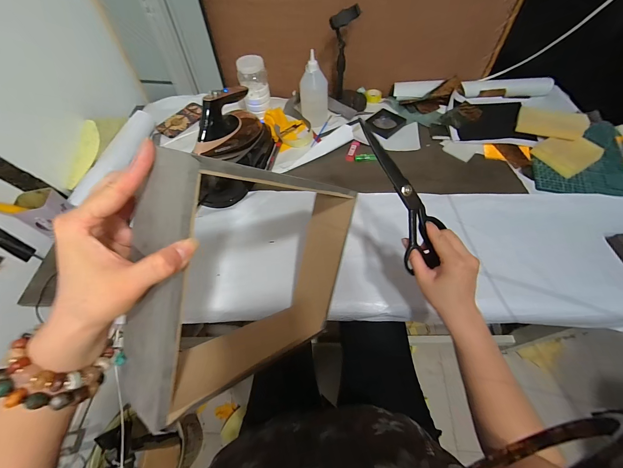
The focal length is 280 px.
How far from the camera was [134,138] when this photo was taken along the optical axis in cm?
79.8

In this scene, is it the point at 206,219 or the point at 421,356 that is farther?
the point at 421,356

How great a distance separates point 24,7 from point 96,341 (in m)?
0.826

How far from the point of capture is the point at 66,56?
2.249 feet

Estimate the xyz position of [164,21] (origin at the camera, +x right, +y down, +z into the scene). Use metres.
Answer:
(-0.404, -0.584, 0.757)

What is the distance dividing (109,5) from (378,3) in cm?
74.4

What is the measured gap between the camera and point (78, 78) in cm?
72.1

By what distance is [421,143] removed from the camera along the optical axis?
772mm

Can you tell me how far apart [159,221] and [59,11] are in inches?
33.10

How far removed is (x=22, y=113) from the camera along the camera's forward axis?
597 mm

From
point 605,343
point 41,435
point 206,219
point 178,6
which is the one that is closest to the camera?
point 41,435

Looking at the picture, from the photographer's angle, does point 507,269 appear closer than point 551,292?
No

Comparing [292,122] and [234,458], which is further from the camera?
[292,122]

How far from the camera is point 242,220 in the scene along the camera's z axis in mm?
664

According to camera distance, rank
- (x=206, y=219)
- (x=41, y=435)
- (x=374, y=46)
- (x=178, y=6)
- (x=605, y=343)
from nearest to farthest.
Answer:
1. (x=41, y=435)
2. (x=206, y=219)
3. (x=178, y=6)
4. (x=374, y=46)
5. (x=605, y=343)

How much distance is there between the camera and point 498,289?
0.969m

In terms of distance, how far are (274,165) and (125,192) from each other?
1.883 ft

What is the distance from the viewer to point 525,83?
82.2cm

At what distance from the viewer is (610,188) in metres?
0.666

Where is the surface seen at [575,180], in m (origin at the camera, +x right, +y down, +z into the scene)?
(0.642, -0.130, 0.669)

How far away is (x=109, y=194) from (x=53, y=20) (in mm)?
804

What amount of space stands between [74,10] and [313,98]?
640mm

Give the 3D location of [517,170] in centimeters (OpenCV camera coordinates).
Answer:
(53.1, -16.3, 70.7)
